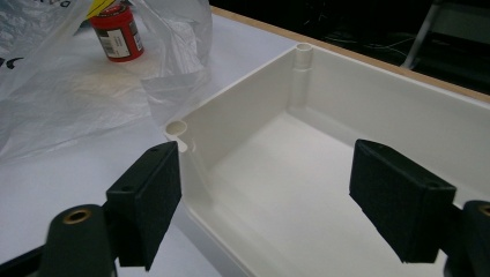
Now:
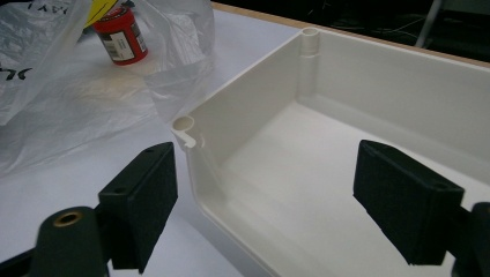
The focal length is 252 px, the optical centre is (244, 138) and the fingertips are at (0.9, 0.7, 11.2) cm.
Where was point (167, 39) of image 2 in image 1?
[168, 46]
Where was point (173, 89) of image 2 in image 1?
[170, 95]
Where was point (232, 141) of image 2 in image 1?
[222, 147]
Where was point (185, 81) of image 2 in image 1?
[182, 88]
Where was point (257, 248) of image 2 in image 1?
[240, 253]
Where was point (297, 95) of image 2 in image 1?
[288, 106]
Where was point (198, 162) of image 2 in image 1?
[188, 166]
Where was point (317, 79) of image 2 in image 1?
[307, 92]
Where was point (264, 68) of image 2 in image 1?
[257, 79]
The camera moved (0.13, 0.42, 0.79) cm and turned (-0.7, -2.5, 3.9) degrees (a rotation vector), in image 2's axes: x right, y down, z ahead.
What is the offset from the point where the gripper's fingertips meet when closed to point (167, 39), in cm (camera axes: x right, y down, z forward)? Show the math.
In image 1: (168, 46)
Lens distortion: small
With the camera's turn undone = (168, 46) rotated by (0.7, 2.5, -3.9) degrees = (173, 49)
Shift in y = 49 − 39 = 10 px
Pixels from centre = 49 − 138 = -89 px
Depth = (focal length × move down − pixels from centre × move ahead) / shift = (252 × 0.42 − (-89) × 0.79) / 10 = (105.84 − (-70.31)) / 10 = 176.15 / 10 = 17.6 cm
Right of the camera = (x − centre x) × depth / focal length = (167 − 244) × 17.6 / 252 = -5.4 cm
Down from the camera = (y − centre y) × depth / focal length = (39 − 138) × 17.6 / 252 = -6.9 cm
Offset = (right, down, depth) − fingertips = (-5.4, -6.9, 17.6) − (0.9, 0.7, 11.2) = (-6.3, -7.6, 6.4) cm
Would the fingertips close on that exact spot? no
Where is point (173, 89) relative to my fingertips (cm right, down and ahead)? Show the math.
In image 1: (170, 95)
Lens distortion: small
With the camera's turn undone = (170, 95) rotated by (0.7, 2.5, -3.9) degrees = (179, 97)
Shift in y = 97 − 89 = 8 px, too small to triangulate
Estimated depth ≈ 17.3 cm
Right of the camera = (x − centre x) × depth / focal length = (173 − 244) × 17.3 / 252 = -4.9 cm
Down from the camera = (y − centre y) × depth / focal length = (89 − 138) × 17.3 / 252 = -3.4 cm
Offset = (right, down, depth) − fingertips = (-4.9, -3.4, 17.3) − (0.9, 0.7, 11.2) = (-5.8, -4.1, 6.1) cm
Would the fingertips close on that exact spot? no
